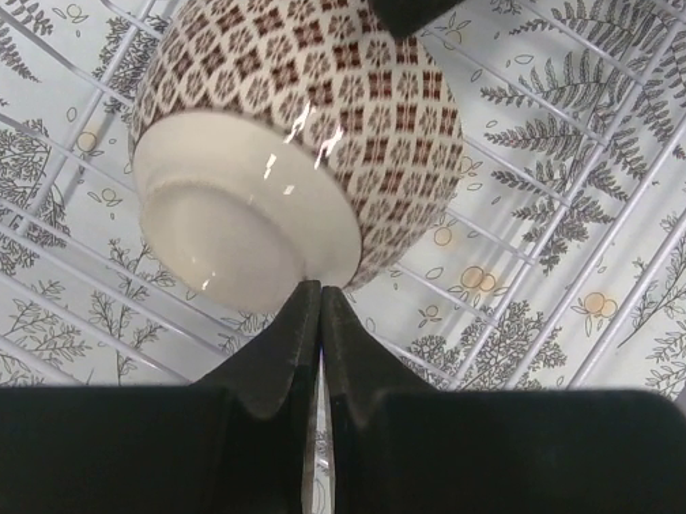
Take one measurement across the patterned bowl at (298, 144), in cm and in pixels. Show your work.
Actual size ≈ 9.6 cm
Opposite edges: (160, 43), (405, 249)
Size in pixels = √((405 − 160)² + (249 − 43)²) = 320 px
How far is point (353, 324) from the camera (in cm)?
10.9
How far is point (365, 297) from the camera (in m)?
0.250
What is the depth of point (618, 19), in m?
0.237
